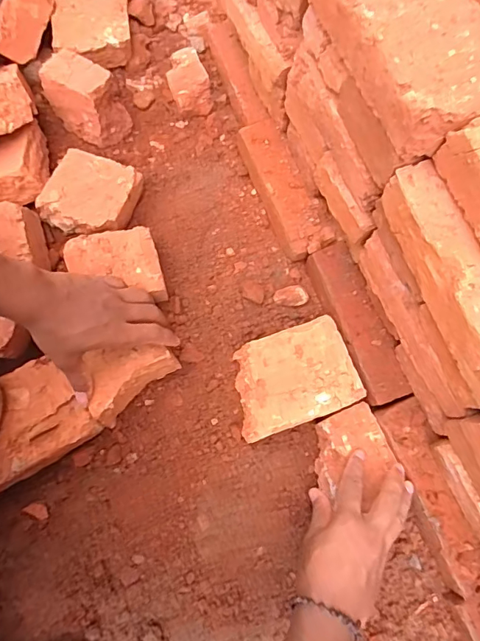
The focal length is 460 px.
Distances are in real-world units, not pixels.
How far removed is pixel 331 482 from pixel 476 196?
0.331 m

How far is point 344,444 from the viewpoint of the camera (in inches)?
19.99

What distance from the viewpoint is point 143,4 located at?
682mm

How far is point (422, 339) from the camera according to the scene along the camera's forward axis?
435 millimetres

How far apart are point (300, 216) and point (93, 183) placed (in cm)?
27.0

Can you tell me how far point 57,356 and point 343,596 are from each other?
0.338 metres

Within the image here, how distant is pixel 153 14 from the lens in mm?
696

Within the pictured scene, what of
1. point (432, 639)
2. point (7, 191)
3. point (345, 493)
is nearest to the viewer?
point (345, 493)

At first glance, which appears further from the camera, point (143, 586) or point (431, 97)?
point (143, 586)

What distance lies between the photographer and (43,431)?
19.79 inches

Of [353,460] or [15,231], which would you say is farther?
[15,231]

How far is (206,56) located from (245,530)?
67.8cm

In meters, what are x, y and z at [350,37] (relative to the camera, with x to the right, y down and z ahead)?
(0.091, -0.231, 0.358)

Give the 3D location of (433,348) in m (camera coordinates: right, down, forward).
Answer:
(0.180, 0.026, 0.426)

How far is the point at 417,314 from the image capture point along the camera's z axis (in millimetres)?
440

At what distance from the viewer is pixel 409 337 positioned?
464 mm

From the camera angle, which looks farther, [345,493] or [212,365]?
[212,365]

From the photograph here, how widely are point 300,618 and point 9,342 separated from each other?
0.387 m

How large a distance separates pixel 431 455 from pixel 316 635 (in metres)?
0.216

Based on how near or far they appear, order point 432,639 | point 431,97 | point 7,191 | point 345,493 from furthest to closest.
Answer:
point 7,191
point 432,639
point 345,493
point 431,97

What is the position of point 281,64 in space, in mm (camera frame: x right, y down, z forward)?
(48, -297, 511)

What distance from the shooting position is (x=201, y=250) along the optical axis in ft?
2.013

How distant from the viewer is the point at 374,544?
43.0 centimetres
